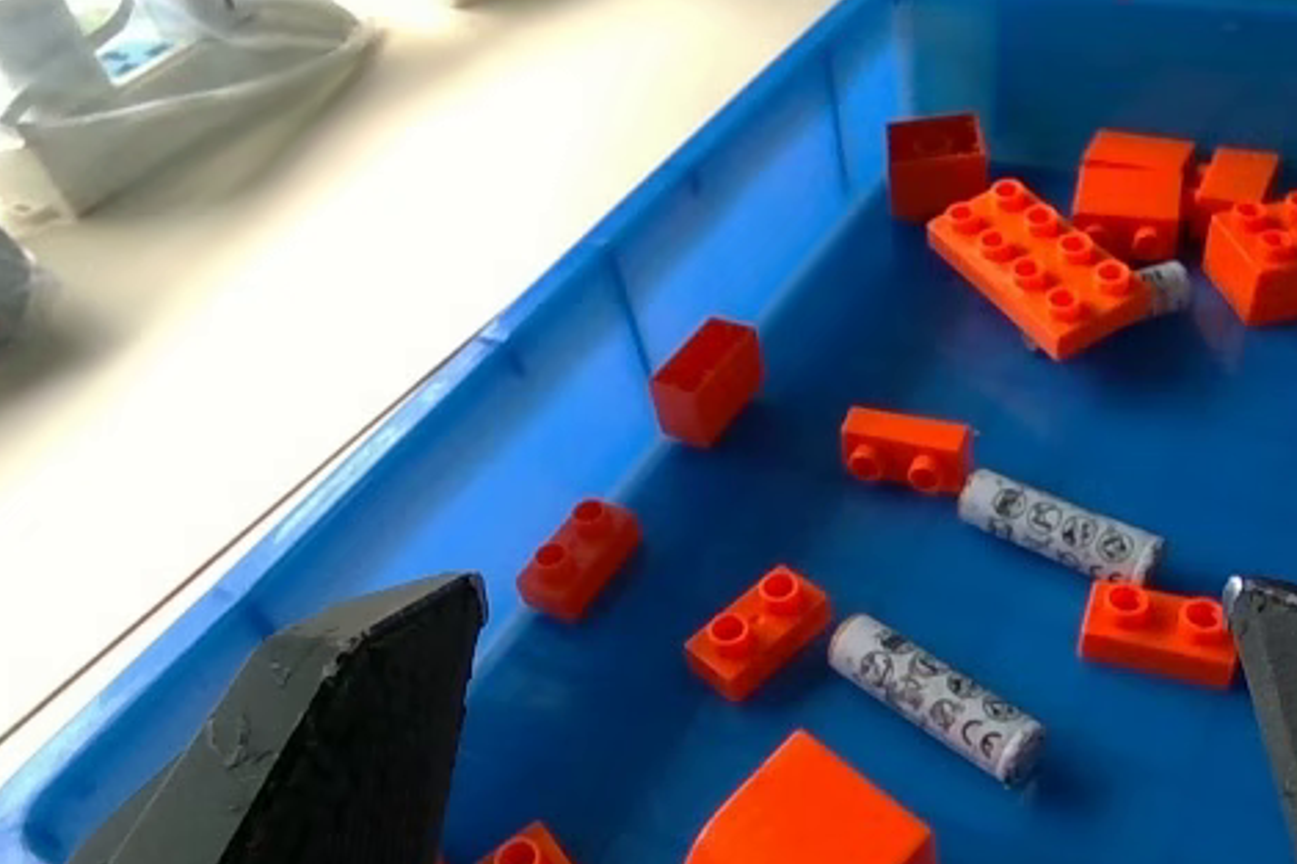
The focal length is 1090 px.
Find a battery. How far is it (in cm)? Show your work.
Pixel: (873, 655)
Edges: (836, 629), (1033, 761)
Span in the image = √((1033 − 836)² + (761 − 629)²) = 237 px
True span ≈ 4.8 cm
Depth = focal length × true span / span in the image = 1090 × 4.8 / 237 = 22.1 cm
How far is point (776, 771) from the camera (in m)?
0.18
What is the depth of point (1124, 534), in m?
0.23
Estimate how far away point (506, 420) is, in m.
0.24
